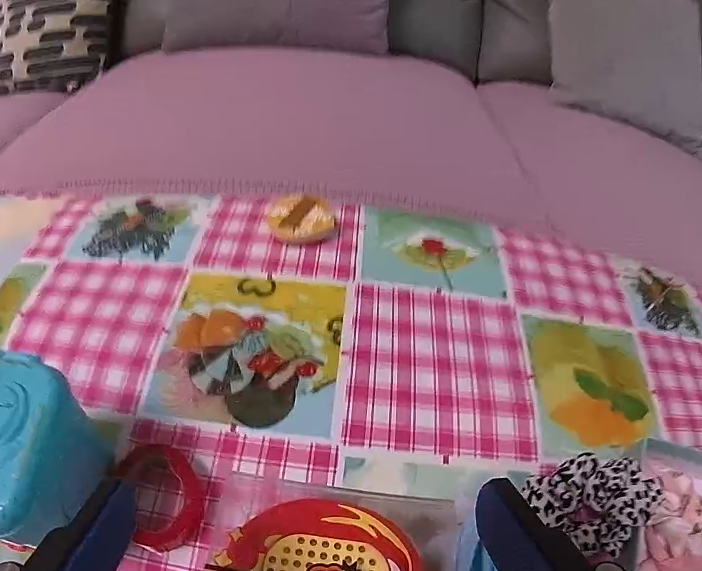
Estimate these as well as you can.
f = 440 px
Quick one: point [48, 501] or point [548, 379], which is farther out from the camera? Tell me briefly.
Point [548, 379] is deeper.
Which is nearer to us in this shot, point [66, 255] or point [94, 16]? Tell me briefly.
Going with point [66, 255].
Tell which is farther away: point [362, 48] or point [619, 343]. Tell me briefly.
That would be point [362, 48].
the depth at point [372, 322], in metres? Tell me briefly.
Around 0.295 metres.
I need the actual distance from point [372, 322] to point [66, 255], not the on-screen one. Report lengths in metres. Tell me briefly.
Estimated: 0.259 metres.
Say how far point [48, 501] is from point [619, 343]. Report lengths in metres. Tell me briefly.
That's roughly 0.389 metres.
